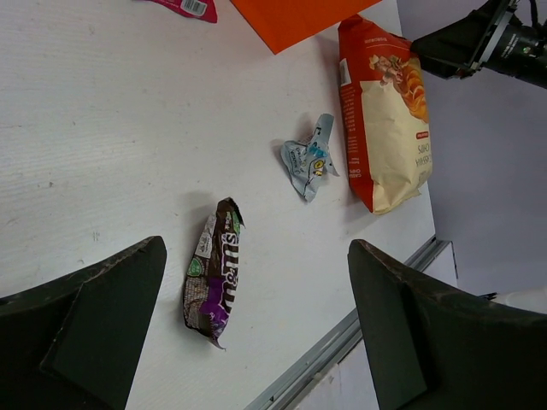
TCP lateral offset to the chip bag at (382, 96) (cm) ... right 14.9
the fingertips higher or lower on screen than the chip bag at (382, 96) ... lower
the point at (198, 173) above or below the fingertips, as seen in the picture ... above
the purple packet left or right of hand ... left
